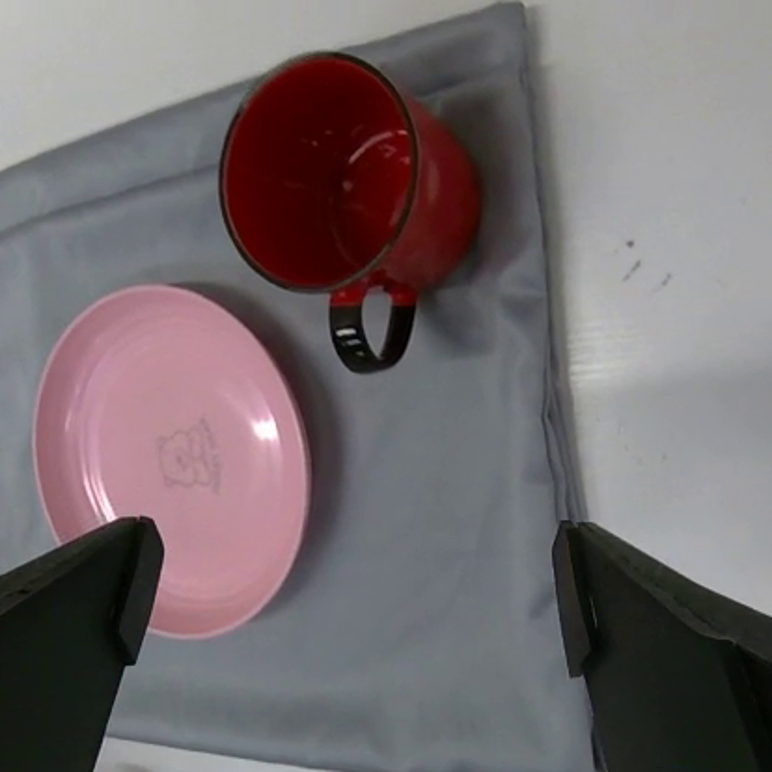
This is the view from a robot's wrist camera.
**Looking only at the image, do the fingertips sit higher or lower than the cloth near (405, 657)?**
Higher.

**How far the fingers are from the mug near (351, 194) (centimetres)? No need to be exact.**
25 centimetres.

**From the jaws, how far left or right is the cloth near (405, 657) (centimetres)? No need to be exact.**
2 centimetres right.

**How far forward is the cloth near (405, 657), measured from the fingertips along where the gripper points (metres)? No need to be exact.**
0.08 metres.

